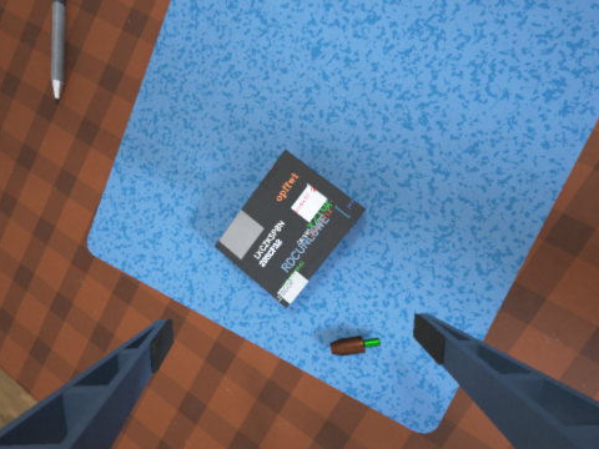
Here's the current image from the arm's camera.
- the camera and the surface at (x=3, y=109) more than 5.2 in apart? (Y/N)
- Y
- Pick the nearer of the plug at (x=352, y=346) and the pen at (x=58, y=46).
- The plug
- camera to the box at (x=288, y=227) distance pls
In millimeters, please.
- 203 mm
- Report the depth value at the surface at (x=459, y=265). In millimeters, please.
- 209 mm
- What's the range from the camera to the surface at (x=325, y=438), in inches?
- 8.9 in
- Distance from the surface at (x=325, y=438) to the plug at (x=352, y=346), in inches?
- 3.1 in
